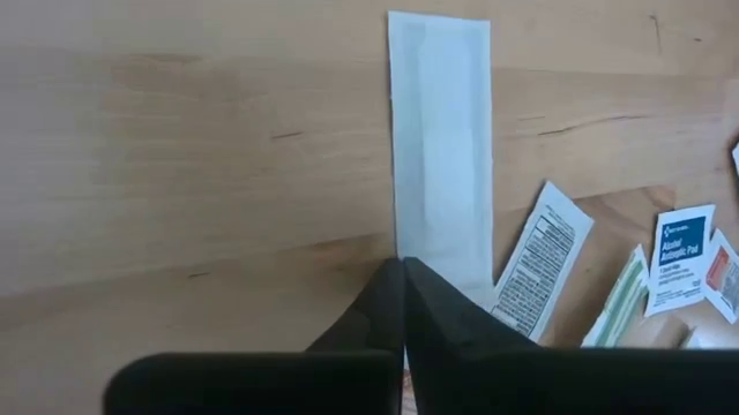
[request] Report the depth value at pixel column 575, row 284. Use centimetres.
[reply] The camera is 14.7 cm from pixel column 575, row 284.
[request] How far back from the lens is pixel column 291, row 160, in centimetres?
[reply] It's about 9.1 cm away.
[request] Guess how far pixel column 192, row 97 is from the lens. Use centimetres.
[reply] Roughly 7.9 cm from the viewpoint.
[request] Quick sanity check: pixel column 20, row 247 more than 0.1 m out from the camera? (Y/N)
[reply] N
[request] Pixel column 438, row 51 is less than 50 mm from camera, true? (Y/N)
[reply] N
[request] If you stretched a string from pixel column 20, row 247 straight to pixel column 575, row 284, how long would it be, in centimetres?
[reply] Roughly 16.9 cm in a straight line.
